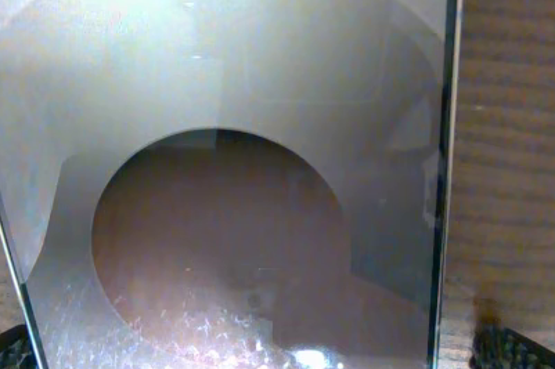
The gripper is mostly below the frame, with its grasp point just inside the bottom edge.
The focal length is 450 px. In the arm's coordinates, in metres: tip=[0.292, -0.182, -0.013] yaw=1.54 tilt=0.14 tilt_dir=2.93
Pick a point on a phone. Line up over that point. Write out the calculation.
Phone: pixel (209, 83)
Going straight down, the gripper lands at: (259, 353)
Gap right in the picture ≈ -0.009 m
Gap up in the picture ≈ 0.056 m
Picture right, in the arm's axes = (cos(yaw), sin(yaw)) = (cos(1.54), sin(1.54)) = (0.031, 1.000)
Picture up, in the arm's axes = (-sin(yaw), cos(yaw)) = (-1.000, 0.031)
Move = gap right · picture right + gap up · picture up = -0.009 · (0.031, 1.000) + 0.056 · (-1.000, 0.031) = (-0.056, -0.007) m
Goal = tip + move = (0.292, -0.182) + (-0.056, -0.007) = (0.236, -0.189) m
Length of the move = √((-0.056)² + (-0.007)²) = 0.056 m
Lined up before the move (within 0.02 m)? 0.056 ≥ 0.02, so no
